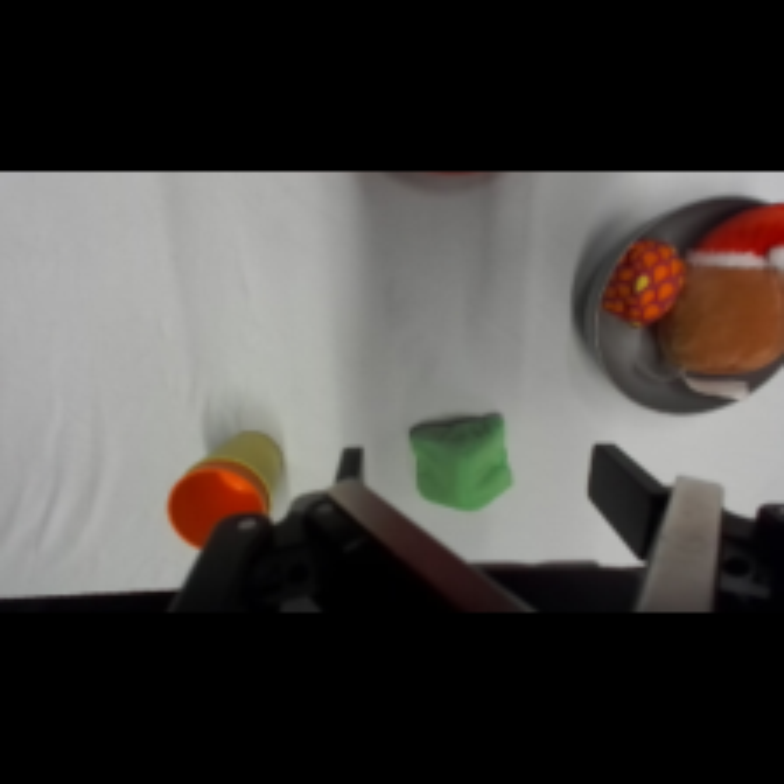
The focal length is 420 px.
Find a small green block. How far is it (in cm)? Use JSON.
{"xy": [460, 460], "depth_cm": 40.0}
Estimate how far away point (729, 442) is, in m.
0.447
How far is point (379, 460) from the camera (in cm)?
44.6
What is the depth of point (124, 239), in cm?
37.2
